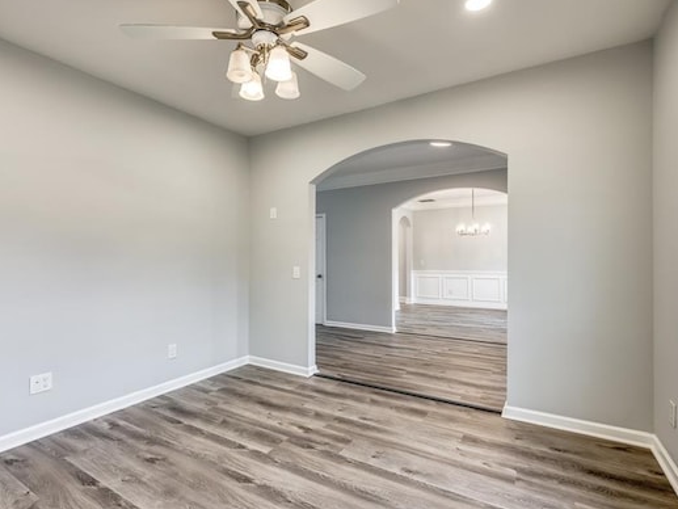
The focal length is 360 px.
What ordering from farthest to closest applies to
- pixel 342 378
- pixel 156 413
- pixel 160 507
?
pixel 342 378, pixel 156 413, pixel 160 507

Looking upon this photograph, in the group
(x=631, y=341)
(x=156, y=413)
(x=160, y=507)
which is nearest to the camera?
(x=160, y=507)

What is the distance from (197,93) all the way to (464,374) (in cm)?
373

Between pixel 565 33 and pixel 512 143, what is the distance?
0.74 meters

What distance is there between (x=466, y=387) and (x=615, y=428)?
46.4 inches

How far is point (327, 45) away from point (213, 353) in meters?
3.04

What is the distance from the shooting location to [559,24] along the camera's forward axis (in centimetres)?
214

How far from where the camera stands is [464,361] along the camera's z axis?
4301mm

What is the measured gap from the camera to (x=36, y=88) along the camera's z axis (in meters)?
2.40

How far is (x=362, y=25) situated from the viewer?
212 cm

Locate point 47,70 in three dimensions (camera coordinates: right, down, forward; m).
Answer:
(-2.05, -1.30, 2.45)

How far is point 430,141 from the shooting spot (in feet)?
10.2

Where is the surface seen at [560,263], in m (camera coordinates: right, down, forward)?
(1.57, 0.06, 2.58)

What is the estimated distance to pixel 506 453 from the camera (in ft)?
7.48

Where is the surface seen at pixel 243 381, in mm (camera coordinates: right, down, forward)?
(-947, 1243, 3547)

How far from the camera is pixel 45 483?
77.1 inches

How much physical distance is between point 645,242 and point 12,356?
4135 millimetres

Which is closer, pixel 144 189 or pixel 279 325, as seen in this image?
pixel 144 189

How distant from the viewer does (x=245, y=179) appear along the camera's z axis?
13.4 feet

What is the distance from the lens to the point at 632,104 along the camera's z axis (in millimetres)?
2347

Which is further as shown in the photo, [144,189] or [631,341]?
[144,189]

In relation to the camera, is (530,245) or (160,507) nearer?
(160,507)

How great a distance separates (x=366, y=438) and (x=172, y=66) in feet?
9.72
